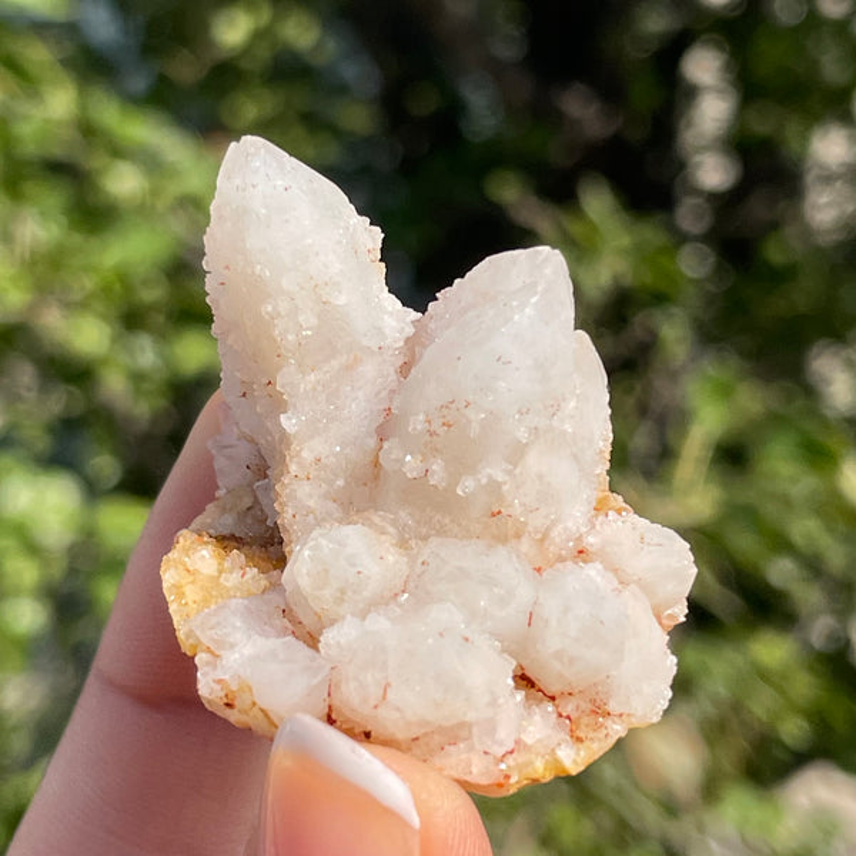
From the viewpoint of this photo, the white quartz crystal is 11 cm away.
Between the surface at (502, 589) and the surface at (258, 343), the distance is 3 cm.
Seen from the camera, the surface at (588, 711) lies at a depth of 10 cm.
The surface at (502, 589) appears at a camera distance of 10 cm.
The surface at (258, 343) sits 11 cm from the camera.
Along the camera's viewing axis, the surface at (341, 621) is 10 cm out.
